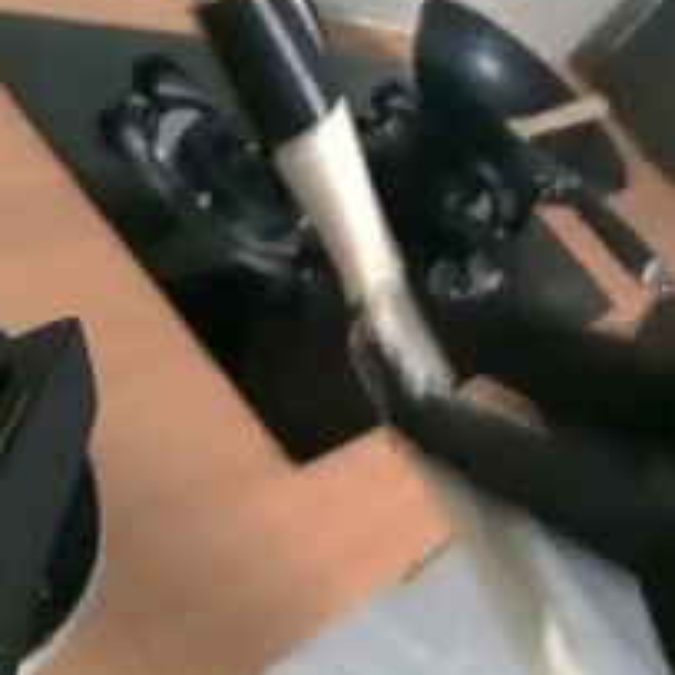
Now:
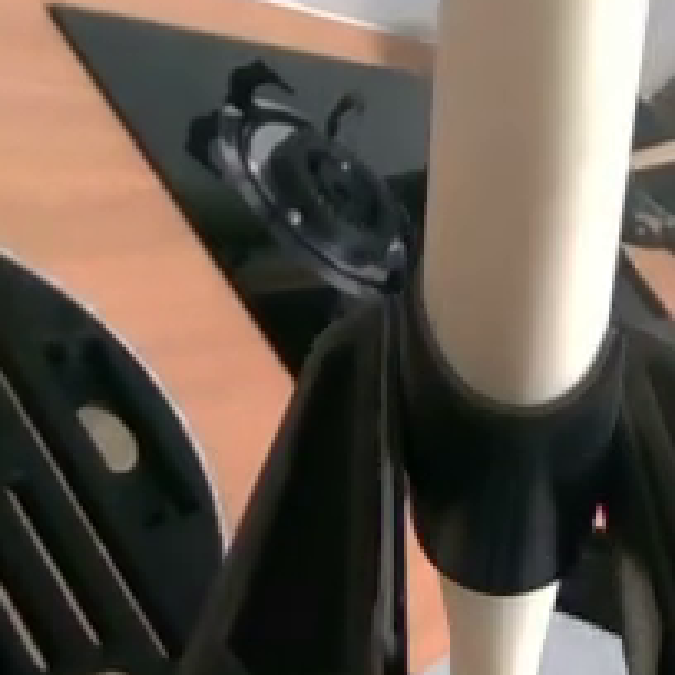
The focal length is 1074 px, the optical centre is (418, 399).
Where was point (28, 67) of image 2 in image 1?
out of view
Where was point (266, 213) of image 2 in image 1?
[175, 198]
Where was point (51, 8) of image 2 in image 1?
out of view
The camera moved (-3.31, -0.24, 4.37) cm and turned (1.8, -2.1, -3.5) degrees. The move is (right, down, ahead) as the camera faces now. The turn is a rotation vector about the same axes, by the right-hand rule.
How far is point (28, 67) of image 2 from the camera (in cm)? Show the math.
Match in image 1: out of view, so can't triangulate
Depth by eye ≈ 67.3 cm
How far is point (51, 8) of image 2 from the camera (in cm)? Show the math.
Match in image 1: out of view, so can't triangulate
Depth by eye ≈ 72.9 cm
